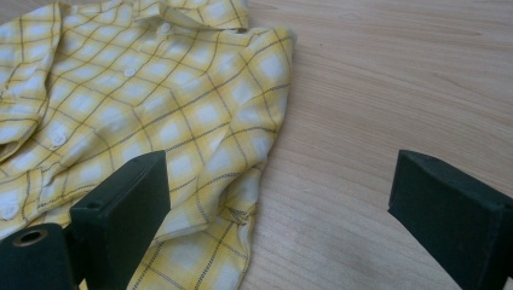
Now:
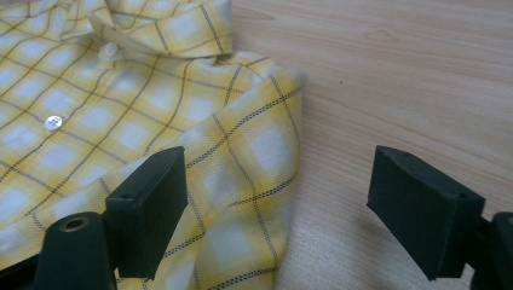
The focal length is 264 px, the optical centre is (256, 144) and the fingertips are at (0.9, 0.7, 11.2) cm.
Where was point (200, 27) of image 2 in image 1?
[227, 10]
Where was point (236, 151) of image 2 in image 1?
[252, 71]
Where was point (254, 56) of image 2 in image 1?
[263, 29]
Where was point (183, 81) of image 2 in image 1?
[216, 44]
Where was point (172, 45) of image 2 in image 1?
[208, 21]
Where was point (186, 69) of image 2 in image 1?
[219, 36]
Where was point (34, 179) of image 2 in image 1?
[122, 102]
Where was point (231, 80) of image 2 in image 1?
[248, 41]
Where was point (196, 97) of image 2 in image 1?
[225, 53]
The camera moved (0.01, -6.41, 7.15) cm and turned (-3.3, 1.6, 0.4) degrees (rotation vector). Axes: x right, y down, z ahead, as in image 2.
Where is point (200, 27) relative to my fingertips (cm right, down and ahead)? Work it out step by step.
Match in image 1: (227, 10)
Lens distortion: small
Corrected for the turn = (227, 10) rotated by (3.3, -1.6, -0.4) degrees = (217, -10)
Shift in y = -10 - 27 = -37 px
Pixels from centre = -10 - 144 = -154 px
Depth = (focal length * move down - pixels from centre * move ahead) / shift = (264 * (-6.41) - (-154) * 7.15) / (-37) = (-1692.24 - (-1101.1)) / (-37) = -591.14 / (-37) = 16.0 cm
Right of the camera = (x - centre x) * depth / focal length = (200 - 256) * 16.0 / 264 = -3.4 cm
Down from the camera = (y - centre y) * depth / focal length = (27 - 144) * 16.0 / 264 = -7.1 cm
From the fingertips = (right, down, depth) - fingertips = (-3.4, -7.1, 16.0) - (0.9, 0.7, 11.2) = (-4.3, -7.8, 4.8) cm
Between the fingers? no
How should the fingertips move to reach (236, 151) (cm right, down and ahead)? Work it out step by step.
Match in image 1: (252, 71)
Lens distortion: small
Corrected for the turn = (252, 71) rotated by (3.3, -1.6, -0.4) degrees = (244, 54)
Shift in y = 54 - 151 = -97 px
Pixels from centre = 54 - 144 = -90 px
Depth = (focal length * move down - pixels from centre * move ahead) / shift = (264 * (-6.41) - (-90) * 7.15) / (-97) = (-1692.24 - (-643.5)) / (-97) = -1048.74 / (-97) = 10.8 cm
Right of the camera = (x - centre x) * depth / focal length = (236 - 256) * 10.8 / 264 = -0.8 cm
Down from the camera = (y - centre y) * depth / focal length = (151 - 144) * 10.8 / 264 = 0.3 cm
From the fingertips = (right, down, depth) - fingertips = (-0.8, 0.3, 10.8) - (0.9, 0.7, 11.2) = (-1.7, -0.4, -0.4) cm
Between the fingers? yes
